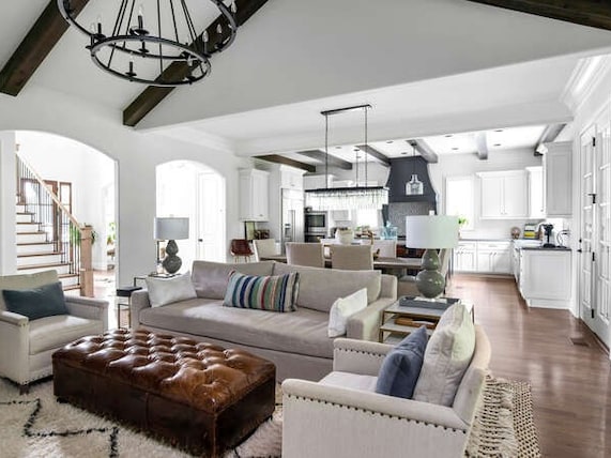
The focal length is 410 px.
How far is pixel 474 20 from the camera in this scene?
11.7ft

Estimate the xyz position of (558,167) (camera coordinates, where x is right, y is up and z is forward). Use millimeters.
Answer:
(3578, 874, 5933)

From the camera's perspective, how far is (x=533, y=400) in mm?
2853

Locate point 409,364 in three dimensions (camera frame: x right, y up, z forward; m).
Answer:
(0.42, -0.55, 1.68)

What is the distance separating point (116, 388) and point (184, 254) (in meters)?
6.49

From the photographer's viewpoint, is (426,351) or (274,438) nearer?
(426,351)

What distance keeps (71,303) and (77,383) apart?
122 cm

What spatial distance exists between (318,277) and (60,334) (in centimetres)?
210

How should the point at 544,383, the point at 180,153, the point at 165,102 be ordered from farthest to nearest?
the point at 180,153, the point at 165,102, the point at 544,383

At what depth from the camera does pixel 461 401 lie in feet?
4.88

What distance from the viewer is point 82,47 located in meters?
4.31

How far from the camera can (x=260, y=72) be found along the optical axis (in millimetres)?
4633

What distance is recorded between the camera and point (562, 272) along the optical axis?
5.93m

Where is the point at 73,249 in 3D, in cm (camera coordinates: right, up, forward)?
(-417, -37, 719)

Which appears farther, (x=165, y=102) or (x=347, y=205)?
(x=347, y=205)

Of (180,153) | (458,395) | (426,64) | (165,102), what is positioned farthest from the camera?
(180,153)

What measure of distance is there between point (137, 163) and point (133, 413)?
4352 millimetres

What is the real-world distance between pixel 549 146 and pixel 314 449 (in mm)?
5907

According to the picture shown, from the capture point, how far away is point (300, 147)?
713 cm

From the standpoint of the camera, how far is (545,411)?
8.87 ft

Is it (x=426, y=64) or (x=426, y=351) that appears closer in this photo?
(x=426, y=351)

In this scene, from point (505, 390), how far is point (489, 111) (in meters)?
3.84

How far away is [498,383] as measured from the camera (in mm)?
3095
